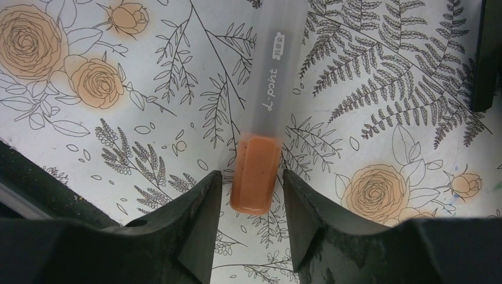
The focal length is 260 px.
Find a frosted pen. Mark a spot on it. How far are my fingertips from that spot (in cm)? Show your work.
Where the fingertips would meet: at (252, 176), depth ≈ 14.9 cm
Frosted pen: at (283, 14), depth ≈ 13.5 cm
Forward = object depth - fingertip depth = 13.5 - 14.9 = -1.4 cm
Right of the fingertips ≈ 1.7 cm
Down from the fingertips ≈ -8.7 cm
Straight-line distance = √(forward² + right² + down²) = √((-1.4)² + 1.7² + (-8.7)²) = 9.0 cm
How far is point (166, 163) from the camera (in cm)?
14.9
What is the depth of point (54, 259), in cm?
3.1
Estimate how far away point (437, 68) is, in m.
0.144
